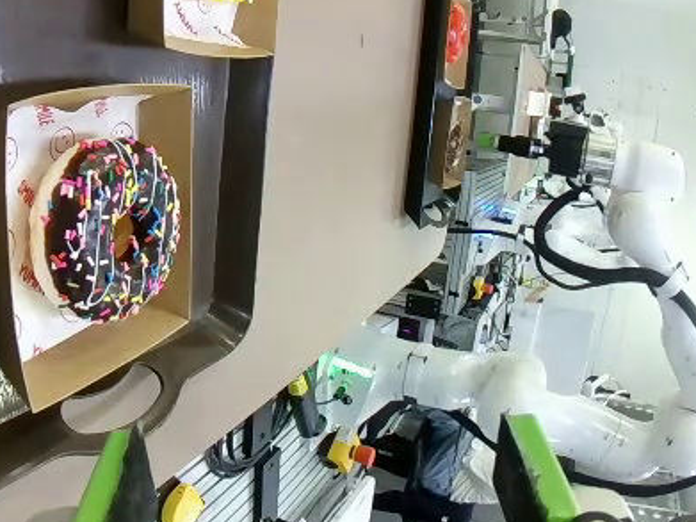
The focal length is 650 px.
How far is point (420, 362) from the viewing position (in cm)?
115.0

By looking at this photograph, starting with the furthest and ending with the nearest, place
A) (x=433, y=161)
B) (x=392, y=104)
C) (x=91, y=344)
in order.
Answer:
(x=433, y=161) → (x=392, y=104) → (x=91, y=344)

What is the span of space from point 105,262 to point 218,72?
18.3 centimetres

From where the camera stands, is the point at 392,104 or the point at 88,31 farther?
the point at 392,104

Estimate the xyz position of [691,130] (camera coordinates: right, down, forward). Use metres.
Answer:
(2.698, -0.980, 4.482)

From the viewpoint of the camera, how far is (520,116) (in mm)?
2499

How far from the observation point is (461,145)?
103.7cm

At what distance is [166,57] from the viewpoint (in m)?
0.365

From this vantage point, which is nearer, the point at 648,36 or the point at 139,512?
the point at 139,512

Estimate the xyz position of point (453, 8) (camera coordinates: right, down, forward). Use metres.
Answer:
(0.154, -0.361, 0.869)

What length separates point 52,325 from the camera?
315 millimetres

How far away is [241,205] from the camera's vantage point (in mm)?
460

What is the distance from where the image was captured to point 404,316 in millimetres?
2866

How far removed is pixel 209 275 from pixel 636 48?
16.220 ft

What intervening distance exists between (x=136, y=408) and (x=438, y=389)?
32.62 inches

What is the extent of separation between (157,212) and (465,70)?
30.49 inches

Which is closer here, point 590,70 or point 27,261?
point 27,261

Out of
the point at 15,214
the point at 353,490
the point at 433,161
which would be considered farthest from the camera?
the point at 353,490

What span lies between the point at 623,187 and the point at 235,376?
0.703m

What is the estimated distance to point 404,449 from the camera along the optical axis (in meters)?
3.125

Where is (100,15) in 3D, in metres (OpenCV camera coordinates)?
(-0.130, -0.129, 0.305)

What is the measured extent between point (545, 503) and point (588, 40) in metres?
5.173

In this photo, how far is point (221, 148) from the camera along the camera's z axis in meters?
0.444
